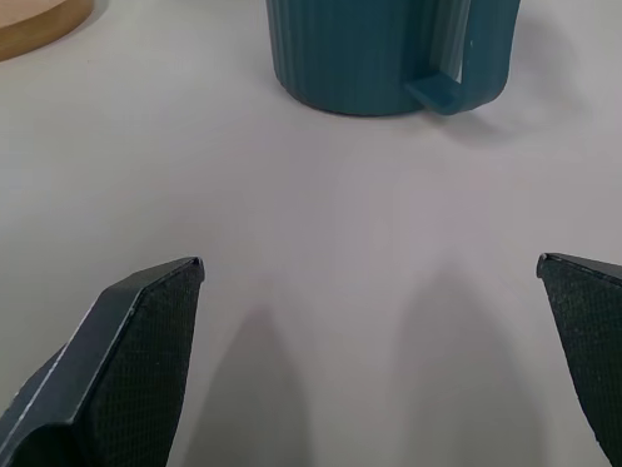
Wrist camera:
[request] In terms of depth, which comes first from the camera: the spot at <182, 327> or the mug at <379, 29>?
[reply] the spot at <182, 327>
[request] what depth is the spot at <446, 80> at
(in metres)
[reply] 0.175m
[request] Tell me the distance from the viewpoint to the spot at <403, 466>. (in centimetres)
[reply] 10.2cm
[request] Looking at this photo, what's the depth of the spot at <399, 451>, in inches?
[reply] 4.1in
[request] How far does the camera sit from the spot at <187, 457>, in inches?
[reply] 4.0in
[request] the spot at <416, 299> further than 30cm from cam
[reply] no
